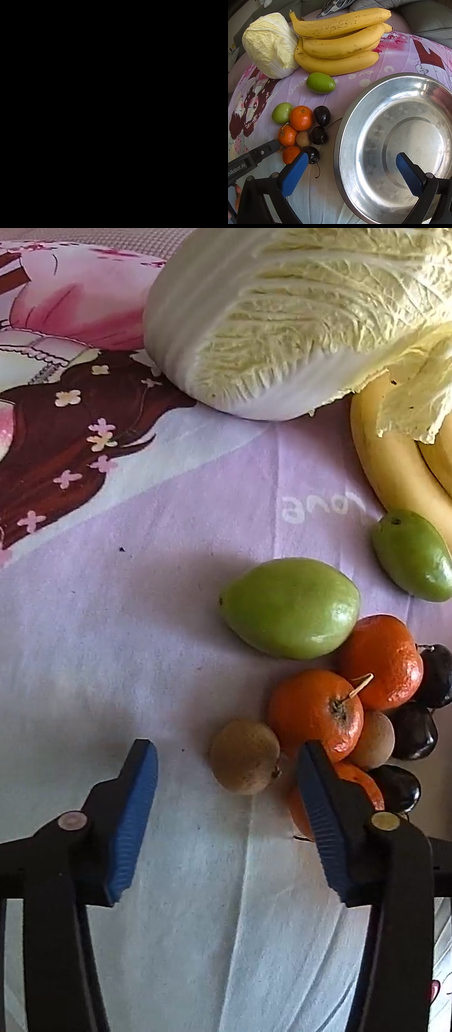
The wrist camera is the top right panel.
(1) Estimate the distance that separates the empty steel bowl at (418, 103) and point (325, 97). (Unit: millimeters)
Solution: 163
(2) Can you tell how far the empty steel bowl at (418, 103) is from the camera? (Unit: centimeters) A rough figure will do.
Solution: 14
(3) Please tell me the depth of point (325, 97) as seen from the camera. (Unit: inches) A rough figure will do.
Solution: 7
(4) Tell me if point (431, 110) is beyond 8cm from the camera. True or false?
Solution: True
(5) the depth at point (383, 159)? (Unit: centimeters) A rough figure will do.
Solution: 13
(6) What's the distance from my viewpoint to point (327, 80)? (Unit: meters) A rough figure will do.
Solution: 0.17
